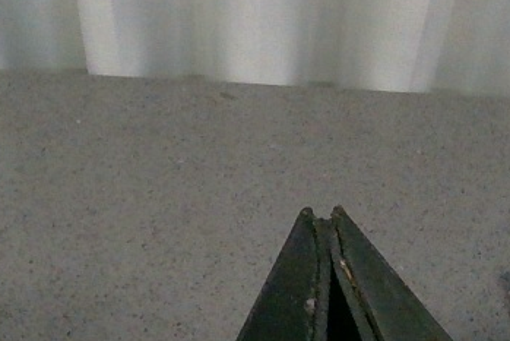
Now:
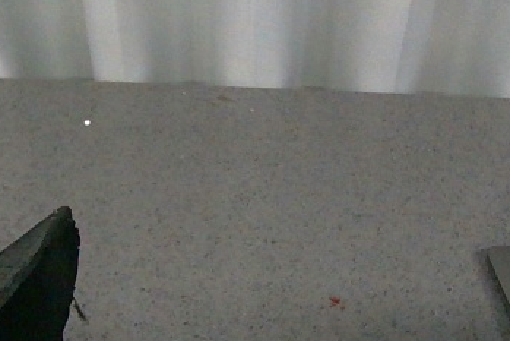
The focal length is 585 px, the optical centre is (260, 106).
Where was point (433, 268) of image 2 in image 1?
[453, 294]
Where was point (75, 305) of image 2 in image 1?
[59, 332]
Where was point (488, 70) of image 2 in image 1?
out of view
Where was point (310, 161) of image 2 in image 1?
[319, 168]
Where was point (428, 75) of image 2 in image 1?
[446, 73]
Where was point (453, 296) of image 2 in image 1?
[477, 327]
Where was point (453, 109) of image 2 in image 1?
[472, 110]
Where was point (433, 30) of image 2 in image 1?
[452, 25]
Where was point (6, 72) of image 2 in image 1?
out of view
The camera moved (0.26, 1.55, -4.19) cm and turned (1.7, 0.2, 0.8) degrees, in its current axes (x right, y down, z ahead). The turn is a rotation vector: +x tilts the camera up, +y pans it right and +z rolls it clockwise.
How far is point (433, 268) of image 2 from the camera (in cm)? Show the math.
Match in image 1: (453, 294)
Lens distortion: small
Corrected for the turn = (453, 294) rotated by (-1.7, -0.2, -0.8) degrees = (455, 310)
Shift in y = 310 - 268 = 42 px
Pixels from centre = 310 - 106 = 204 px
Depth = (focal length × move down - pixels from centre × move ahead) / shift = (585 × 1.55 - 204 × (-4.19)) / 42 = (906.75 - (-854.76)) / 42 = 1761.51 / 42 = 41.9 cm
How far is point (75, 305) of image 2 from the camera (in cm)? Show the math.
Match in image 1: (59, 332)
Lens distortion: small
Corrected for the turn = (59, 332) rotated by (-1.7, -0.2, -0.8) degrees = (58, 355)
Shift in y = 355 - 305 = 50 px
Pixels from centre = 355 - 106 = 249 px
Depth = (focal length × move down - pixels from centre × move ahead) / shift = (585 × 1.55 - 249 × (-4.19)) / 50 = (906.75 - (-1043.31)) / 50 = 1950.06 / 50 = 39.0 cm
